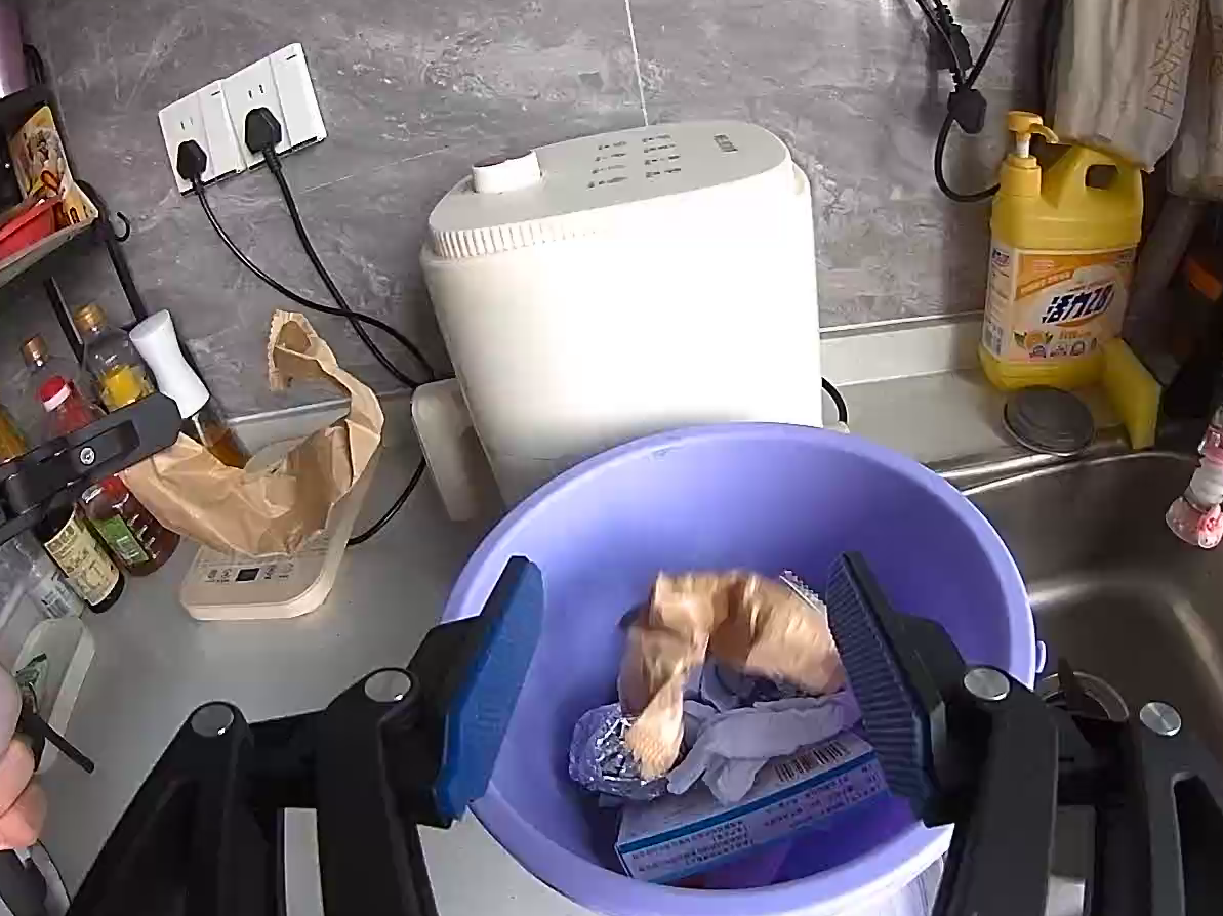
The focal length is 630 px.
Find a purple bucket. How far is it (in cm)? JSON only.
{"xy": [718, 496], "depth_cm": 26.9}
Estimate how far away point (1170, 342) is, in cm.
48.2
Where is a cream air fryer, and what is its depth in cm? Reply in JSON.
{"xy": [626, 284], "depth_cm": 26.2}
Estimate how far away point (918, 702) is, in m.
0.073
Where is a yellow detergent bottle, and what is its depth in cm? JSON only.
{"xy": [1065, 233], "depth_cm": 40.9}
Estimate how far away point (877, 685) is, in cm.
8.6
